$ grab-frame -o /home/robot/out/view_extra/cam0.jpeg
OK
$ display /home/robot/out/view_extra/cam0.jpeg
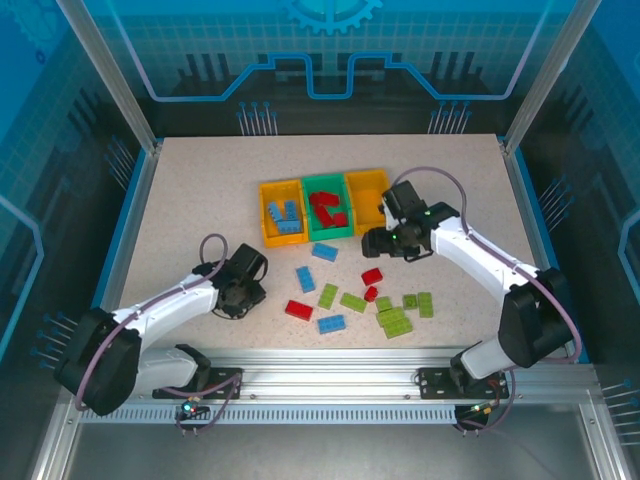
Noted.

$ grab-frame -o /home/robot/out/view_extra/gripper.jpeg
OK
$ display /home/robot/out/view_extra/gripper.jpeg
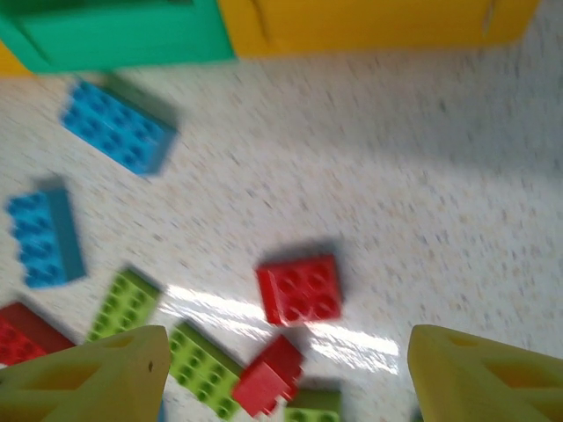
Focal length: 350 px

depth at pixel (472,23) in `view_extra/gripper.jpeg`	5.3 inches
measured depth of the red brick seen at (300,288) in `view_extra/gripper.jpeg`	7.2 inches
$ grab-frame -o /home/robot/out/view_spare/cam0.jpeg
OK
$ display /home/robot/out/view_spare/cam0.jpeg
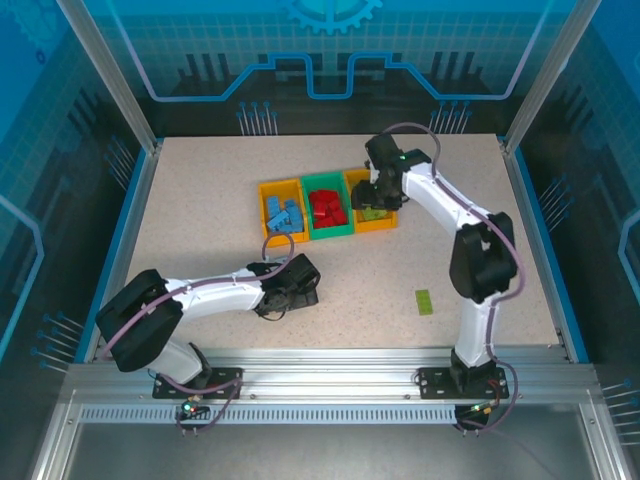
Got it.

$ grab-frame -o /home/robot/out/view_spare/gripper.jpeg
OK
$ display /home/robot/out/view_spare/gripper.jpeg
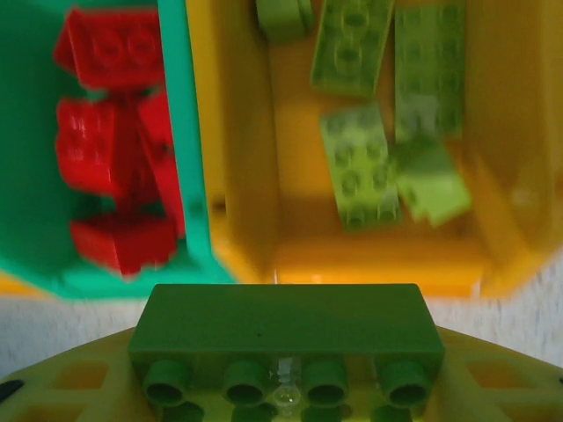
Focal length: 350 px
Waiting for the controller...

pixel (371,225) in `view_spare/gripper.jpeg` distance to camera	7.4 inches
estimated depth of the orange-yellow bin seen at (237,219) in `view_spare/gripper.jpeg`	5.2 inches
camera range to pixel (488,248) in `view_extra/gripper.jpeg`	6.8 inches
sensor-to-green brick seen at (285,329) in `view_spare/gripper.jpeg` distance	2.9 inches
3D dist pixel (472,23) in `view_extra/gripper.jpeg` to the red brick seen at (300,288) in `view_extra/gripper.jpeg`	5.5 inches
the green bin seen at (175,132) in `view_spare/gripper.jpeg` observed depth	5.0 inches
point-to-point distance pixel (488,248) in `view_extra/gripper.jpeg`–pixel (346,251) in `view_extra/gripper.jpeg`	2.8 inches
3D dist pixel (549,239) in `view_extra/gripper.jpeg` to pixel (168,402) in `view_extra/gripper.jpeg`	9.9 inches
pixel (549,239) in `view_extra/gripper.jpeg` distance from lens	6.6 inches
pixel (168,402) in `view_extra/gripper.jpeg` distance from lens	9.3 inches
